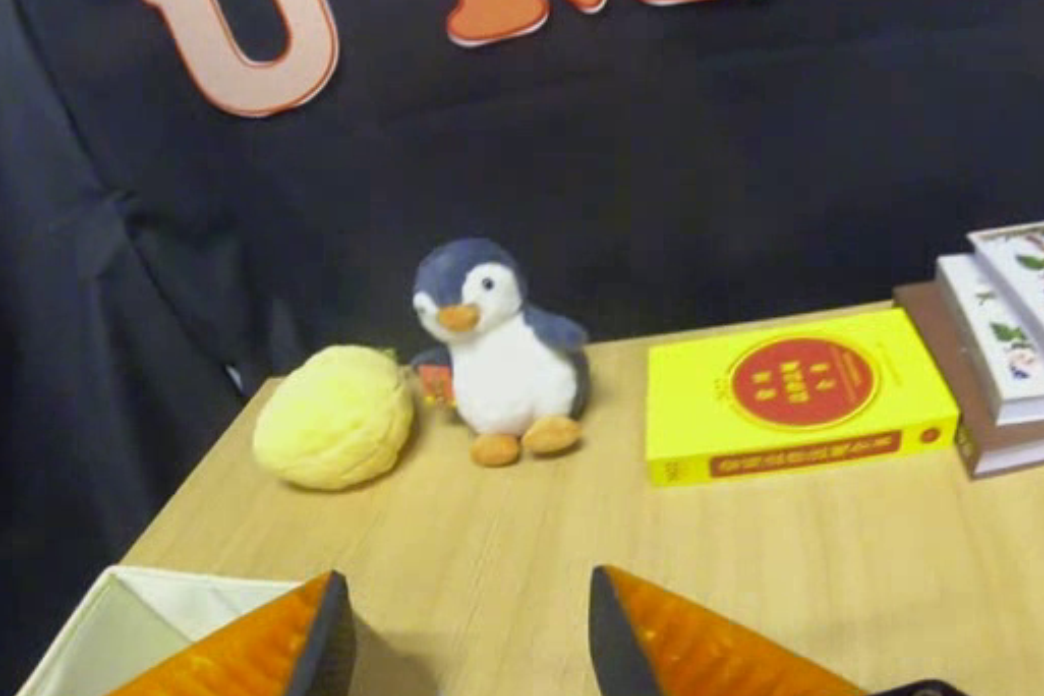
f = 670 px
**Which side should I shove the yellow fuzzy ball from, left or right, so it slides out of the frame across the more distant side edge?**
left

**As the camera sees it, on which side, right or left, is the stuffed penguin free to be touched without a sideways swipe also catching the yellow fuzzy ball?**
right

**Which side edge of the image is the yellow book close to, left or right?**
right

**Would the horizontal pixel coordinate of the centre be smaller than that of the yellow book?**
yes

